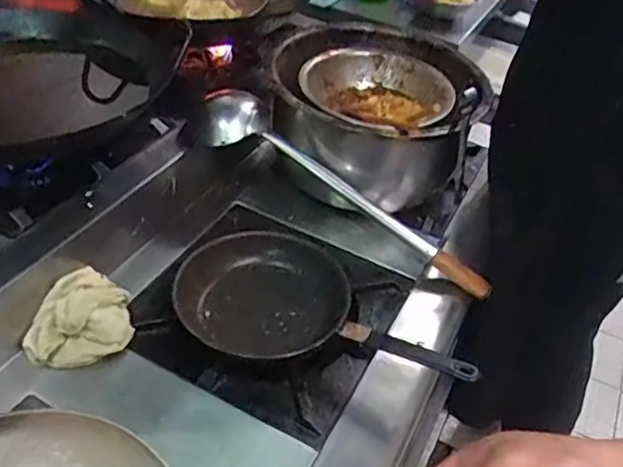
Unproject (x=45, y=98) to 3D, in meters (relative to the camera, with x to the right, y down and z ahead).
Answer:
(-0.413, -0.210, 0.981)

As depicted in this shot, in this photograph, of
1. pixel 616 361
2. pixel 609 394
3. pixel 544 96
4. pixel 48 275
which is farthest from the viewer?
pixel 616 361

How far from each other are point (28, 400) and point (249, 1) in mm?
758

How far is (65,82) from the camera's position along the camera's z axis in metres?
1.002

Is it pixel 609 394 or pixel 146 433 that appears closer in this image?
pixel 146 433

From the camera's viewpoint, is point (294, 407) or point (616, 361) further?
point (616, 361)

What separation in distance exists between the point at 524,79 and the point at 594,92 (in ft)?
0.619

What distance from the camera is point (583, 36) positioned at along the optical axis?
2.442 ft

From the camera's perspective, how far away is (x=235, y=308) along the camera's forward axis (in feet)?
2.639

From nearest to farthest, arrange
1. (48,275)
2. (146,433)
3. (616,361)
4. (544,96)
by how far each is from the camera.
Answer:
(146,433) < (48,275) < (544,96) < (616,361)

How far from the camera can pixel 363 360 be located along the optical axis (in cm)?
77.9

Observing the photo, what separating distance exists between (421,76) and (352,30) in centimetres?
16.8

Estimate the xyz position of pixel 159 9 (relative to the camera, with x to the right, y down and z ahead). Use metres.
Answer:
(-0.253, -0.375, 1.046)

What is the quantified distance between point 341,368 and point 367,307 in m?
0.094

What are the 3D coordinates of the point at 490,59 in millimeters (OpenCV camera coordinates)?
(548, -531, 1877)

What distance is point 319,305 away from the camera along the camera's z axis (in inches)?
31.94

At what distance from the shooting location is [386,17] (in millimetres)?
1475

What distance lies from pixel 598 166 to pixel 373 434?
50.5cm

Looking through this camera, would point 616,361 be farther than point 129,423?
Yes

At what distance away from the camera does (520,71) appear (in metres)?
0.763

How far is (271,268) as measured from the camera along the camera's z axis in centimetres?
83.8

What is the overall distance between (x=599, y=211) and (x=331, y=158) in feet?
1.426

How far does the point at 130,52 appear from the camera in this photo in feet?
3.103
